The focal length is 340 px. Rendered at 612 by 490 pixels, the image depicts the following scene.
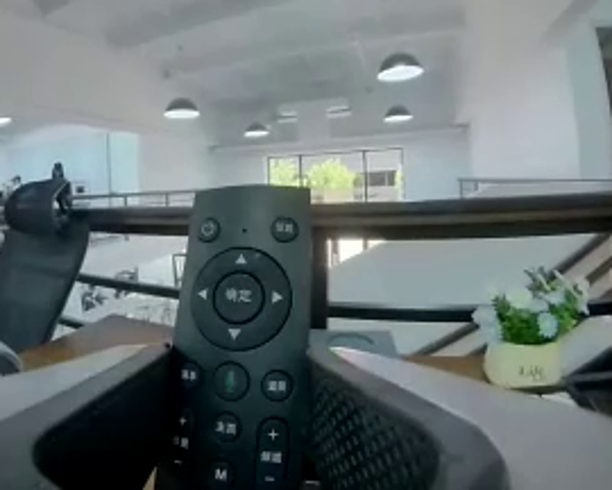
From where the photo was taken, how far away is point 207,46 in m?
4.371

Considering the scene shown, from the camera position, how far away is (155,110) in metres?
5.092

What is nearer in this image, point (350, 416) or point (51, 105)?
point (350, 416)

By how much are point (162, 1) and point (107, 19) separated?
0.870m

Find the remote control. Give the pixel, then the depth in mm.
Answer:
[230,416], 101 mm

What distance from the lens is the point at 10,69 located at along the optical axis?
3086mm

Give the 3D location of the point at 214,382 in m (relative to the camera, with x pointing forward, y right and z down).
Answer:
(0.101, -0.027, 0.043)

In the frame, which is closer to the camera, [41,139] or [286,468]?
[286,468]

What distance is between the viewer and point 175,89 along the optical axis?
527.7 cm

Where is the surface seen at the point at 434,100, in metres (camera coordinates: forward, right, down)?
(5.485, 2.255, -2.353)

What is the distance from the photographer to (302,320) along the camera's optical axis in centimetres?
10.7

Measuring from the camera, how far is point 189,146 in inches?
228.35

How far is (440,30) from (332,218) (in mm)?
5063

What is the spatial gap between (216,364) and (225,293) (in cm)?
2.2

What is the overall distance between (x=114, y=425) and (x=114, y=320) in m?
0.862

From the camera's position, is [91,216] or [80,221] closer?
[80,221]

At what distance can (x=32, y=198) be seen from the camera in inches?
30.92

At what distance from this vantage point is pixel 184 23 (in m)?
3.781
